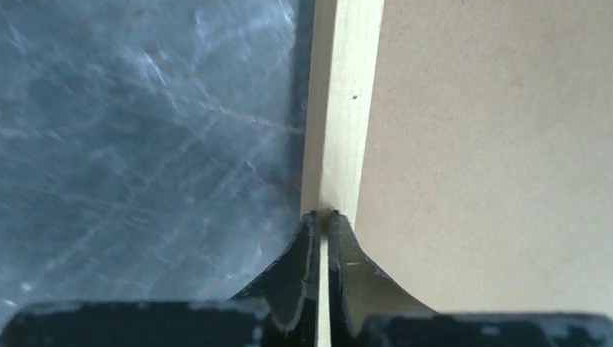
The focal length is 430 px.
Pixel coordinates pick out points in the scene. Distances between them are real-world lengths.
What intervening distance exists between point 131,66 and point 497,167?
150 mm

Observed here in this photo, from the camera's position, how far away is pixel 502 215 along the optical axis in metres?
0.202

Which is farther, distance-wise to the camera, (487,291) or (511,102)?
(487,291)

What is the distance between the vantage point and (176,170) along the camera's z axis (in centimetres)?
13.6

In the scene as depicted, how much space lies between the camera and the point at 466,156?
17.6 centimetres

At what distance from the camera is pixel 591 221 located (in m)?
0.237

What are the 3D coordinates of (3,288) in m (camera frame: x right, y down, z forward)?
(-0.089, 0.034, 0.131)

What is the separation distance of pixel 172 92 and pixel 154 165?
0.076 feet

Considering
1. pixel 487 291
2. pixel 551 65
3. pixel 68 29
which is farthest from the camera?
pixel 487 291

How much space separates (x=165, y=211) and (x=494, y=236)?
153mm

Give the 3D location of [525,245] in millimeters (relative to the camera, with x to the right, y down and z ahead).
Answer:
(115, 38, 221)

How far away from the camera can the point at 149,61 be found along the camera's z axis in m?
0.119

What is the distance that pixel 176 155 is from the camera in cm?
13.3

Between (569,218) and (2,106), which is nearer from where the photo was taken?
(2,106)

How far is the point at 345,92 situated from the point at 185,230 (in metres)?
0.069

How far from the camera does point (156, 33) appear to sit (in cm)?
11.7

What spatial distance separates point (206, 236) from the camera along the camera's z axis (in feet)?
0.491

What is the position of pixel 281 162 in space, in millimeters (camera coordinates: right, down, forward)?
(-8, -4, 148)

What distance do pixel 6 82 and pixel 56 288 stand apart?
0.064m

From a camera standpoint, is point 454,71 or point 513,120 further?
point 513,120

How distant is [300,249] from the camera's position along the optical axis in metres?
0.108

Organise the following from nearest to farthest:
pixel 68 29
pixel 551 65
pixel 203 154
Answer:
pixel 68 29
pixel 203 154
pixel 551 65
